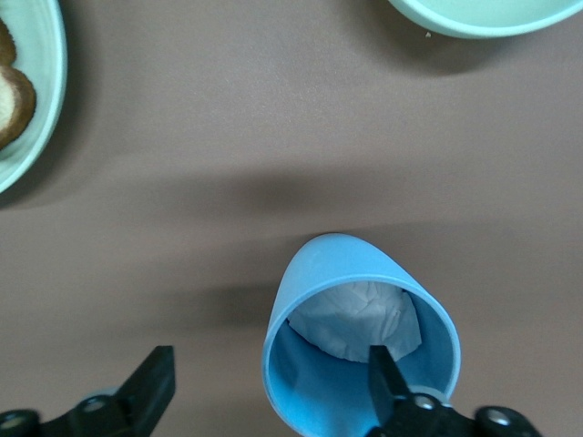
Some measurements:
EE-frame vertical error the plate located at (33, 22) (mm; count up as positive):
170
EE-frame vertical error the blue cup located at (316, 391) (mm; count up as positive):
-20
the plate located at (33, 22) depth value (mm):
195
